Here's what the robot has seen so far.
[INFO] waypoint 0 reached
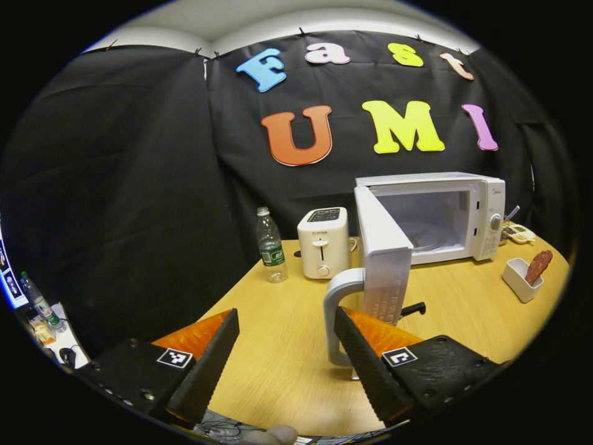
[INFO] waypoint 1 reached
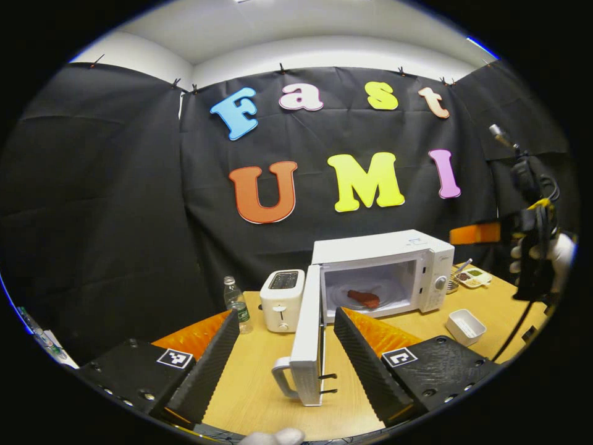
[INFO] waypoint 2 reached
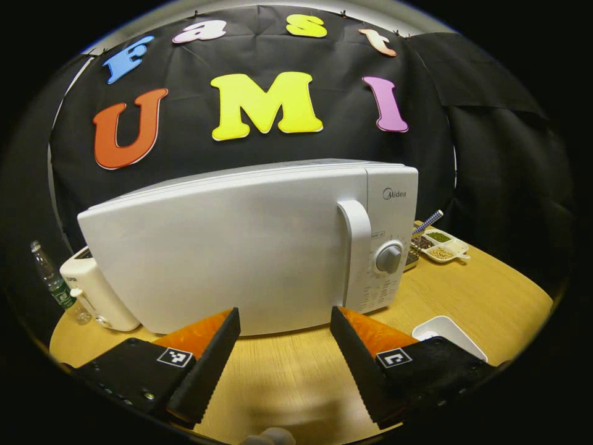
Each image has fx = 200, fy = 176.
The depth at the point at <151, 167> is 44.9 cm.
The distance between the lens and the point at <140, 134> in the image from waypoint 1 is 57.5 cm.
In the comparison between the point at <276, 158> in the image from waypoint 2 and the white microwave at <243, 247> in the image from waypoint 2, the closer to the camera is the white microwave at <243, 247> in the image from waypoint 2.
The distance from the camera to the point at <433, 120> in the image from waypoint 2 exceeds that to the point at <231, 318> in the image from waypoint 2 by 53.1 cm.
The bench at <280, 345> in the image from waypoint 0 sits 27.6 cm from the camera.
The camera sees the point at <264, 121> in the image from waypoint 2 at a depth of 52.3 cm.
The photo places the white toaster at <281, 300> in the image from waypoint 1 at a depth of 47.6 cm.
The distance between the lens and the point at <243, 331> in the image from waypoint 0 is 32.0 cm.
